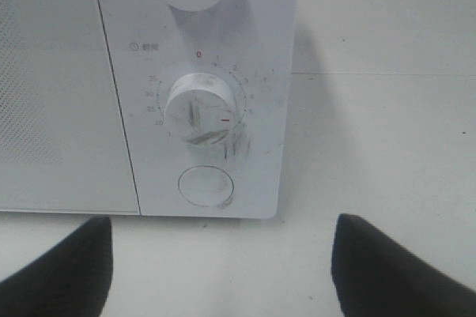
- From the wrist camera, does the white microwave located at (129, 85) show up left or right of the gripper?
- left
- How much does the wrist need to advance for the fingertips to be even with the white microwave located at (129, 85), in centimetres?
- roughly 11.1 cm
